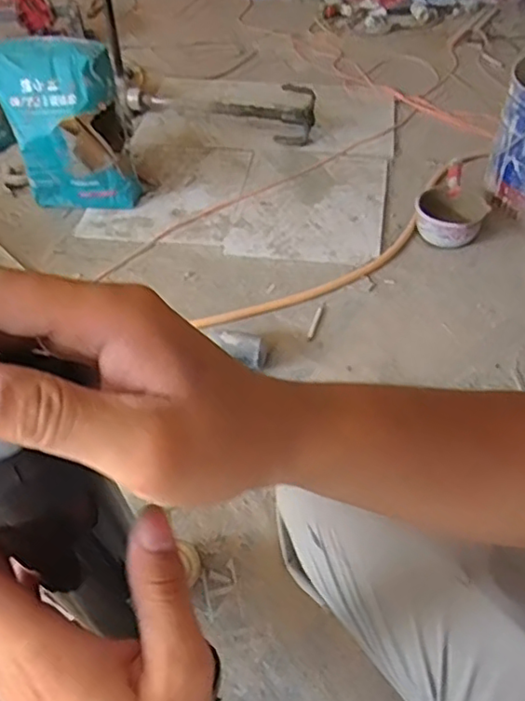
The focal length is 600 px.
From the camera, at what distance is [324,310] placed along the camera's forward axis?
136.2 cm

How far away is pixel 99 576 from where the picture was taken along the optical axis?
279 millimetres

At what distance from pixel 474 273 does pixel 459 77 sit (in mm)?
1009

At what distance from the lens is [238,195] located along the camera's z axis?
1642 mm

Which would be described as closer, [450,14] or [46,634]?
[46,634]

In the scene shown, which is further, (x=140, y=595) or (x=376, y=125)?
(x=376, y=125)

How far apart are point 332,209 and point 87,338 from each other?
145.5 cm

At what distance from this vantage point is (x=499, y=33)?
7.267 ft

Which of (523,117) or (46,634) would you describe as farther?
(523,117)

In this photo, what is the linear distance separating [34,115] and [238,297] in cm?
62.7

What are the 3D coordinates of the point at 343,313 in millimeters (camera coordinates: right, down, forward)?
(188, -80, 1358)

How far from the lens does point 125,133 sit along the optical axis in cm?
157.0

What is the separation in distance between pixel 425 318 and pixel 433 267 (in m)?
0.17

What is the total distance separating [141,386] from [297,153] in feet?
5.68

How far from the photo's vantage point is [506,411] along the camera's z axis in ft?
1.08

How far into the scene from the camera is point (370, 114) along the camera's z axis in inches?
73.37

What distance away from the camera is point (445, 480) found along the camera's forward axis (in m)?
0.29

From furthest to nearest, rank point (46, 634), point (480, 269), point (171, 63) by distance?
1. point (171, 63)
2. point (480, 269)
3. point (46, 634)

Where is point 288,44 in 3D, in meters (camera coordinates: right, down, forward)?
(0.105, -1.104, 2.266)

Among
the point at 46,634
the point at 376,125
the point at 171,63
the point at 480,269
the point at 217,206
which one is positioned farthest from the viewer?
the point at 171,63

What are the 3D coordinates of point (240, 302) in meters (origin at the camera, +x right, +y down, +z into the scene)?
(-0.045, -0.108, 1.409)

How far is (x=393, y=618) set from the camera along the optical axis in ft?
1.66

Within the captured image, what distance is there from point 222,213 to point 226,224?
4.9 cm
